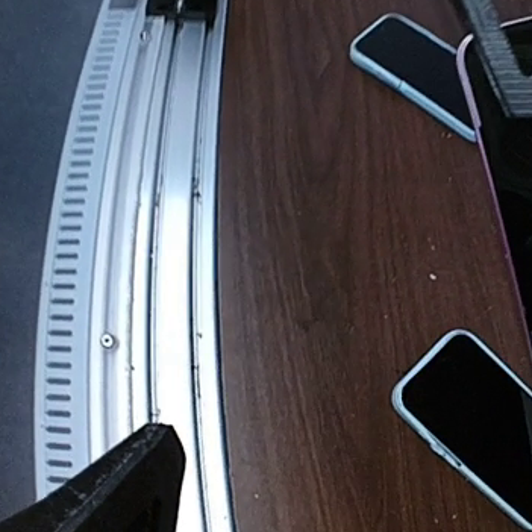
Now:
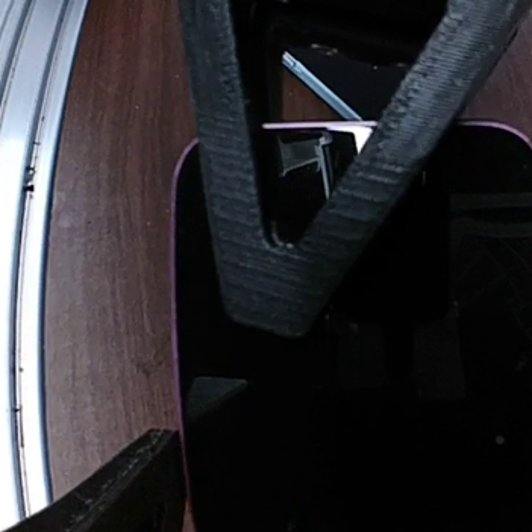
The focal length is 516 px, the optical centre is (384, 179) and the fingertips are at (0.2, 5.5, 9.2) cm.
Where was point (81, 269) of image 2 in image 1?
[246, 251]
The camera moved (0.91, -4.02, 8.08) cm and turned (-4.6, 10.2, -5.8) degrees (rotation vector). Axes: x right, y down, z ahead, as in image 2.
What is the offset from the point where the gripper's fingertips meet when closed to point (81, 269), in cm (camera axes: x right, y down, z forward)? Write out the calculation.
In image 1: (246, 251)
Lens distortion: too large to triangulate
Depth by eye ~ 25.1 cm
Right of the camera ~ -17.0 cm
Down from the camera ~ 5.0 cm
Offset = (right, down, depth) - fingertips = (-17.0, 5.0, 25.1) - (0.2, 5.5, 9.2) = (-17.2, -0.5, 15.9) cm
Between the fingers? no
